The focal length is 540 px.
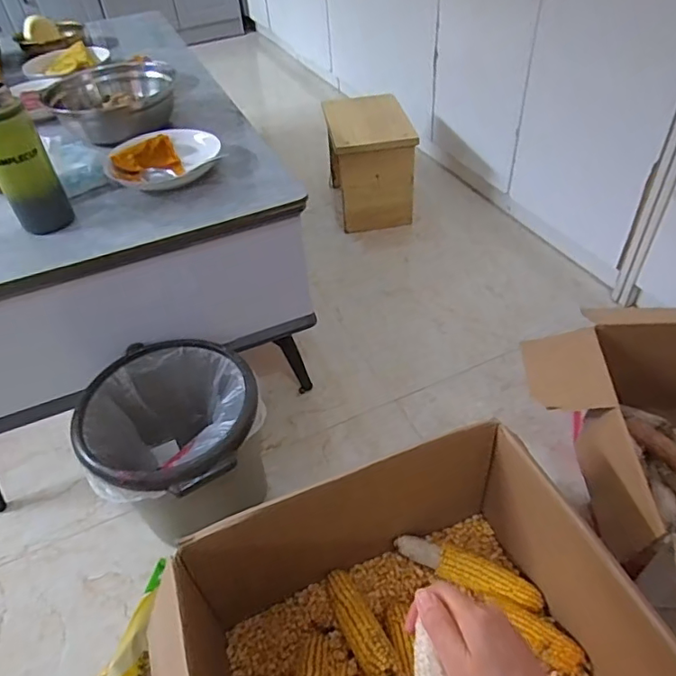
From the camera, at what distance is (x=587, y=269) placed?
4.506 ft

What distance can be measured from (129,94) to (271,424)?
0.733m

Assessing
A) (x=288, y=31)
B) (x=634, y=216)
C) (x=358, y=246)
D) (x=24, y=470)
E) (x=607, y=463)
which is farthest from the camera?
(x=288, y=31)

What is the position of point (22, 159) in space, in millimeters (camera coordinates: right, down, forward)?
(-435, -245, 742)

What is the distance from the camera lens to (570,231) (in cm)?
136.8

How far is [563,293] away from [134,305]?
97.0 cm

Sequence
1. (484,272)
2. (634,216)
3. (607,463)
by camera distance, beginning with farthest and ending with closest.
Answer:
1. (484,272)
2. (634,216)
3. (607,463)

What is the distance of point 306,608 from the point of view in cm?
82.4

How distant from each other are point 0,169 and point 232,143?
14.58 inches

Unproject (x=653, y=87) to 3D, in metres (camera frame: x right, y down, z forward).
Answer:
(0.606, -0.480, 1.033)

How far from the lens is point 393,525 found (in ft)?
3.081

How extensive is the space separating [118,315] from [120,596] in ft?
1.584

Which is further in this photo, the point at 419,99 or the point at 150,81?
the point at 419,99

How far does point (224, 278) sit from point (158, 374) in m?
0.265

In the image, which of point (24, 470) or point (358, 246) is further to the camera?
point (358, 246)

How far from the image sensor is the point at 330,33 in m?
2.179

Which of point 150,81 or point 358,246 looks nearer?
point 150,81

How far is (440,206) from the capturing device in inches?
64.11

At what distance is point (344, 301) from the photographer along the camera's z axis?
1345mm

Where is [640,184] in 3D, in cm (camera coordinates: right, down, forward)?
(63.7, -32.4, 113.5)

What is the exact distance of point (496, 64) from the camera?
1369 mm

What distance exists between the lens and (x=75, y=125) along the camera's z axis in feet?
3.288

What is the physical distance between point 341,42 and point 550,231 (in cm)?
123.5
